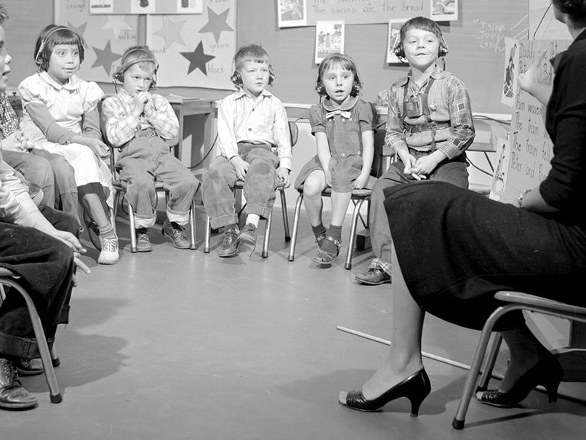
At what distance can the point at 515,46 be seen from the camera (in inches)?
125

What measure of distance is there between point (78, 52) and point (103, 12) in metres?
1.51

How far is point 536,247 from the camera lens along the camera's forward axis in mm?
2085

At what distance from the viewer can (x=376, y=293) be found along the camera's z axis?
3.71 meters

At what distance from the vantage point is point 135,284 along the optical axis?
3.66 meters

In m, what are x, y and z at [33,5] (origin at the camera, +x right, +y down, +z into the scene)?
(-1.85, -1.53, 5.84)

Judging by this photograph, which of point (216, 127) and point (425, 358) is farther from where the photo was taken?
point (216, 127)

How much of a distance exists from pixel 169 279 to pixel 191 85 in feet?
7.23

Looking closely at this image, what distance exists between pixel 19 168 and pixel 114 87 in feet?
6.39

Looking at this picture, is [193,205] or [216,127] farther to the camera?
[216,127]

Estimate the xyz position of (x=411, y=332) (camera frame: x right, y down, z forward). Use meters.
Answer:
(0.32, 0.30, 2.28)

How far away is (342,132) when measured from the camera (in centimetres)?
437

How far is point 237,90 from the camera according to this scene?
513 cm

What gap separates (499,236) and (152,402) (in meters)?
1.07

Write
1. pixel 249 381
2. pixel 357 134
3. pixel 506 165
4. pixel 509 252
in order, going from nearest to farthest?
pixel 509 252, pixel 249 381, pixel 506 165, pixel 357 134

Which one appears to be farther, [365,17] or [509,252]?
[365,17]

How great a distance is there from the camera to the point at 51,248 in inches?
91.8

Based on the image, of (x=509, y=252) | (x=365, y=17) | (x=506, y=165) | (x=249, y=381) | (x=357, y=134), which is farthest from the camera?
(x=365, y=17)

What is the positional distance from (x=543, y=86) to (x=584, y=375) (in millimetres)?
964

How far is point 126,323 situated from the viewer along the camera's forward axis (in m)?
3.11

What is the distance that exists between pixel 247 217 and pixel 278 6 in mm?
1806

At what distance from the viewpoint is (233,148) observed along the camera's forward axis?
4.46m

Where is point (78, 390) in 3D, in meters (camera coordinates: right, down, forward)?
(-0.63, 0.50, 2.46)
